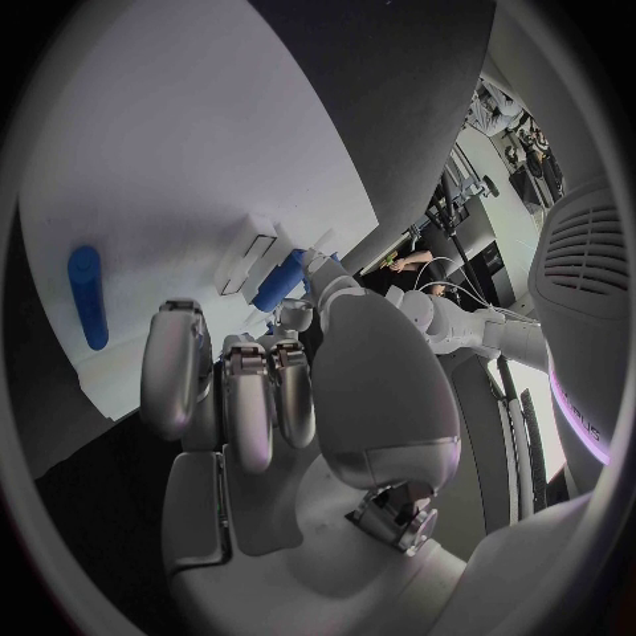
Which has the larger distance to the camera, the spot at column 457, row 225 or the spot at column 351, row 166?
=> The spot at column 457, row 225.
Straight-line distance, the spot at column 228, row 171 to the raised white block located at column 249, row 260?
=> roughly 5.4cm
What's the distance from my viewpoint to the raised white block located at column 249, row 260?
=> Depth: 11.4cm.
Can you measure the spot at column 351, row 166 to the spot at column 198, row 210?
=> Roughly 11.1cm in a straight line.
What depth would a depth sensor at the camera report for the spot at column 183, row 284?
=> Roughly 10.1cm.
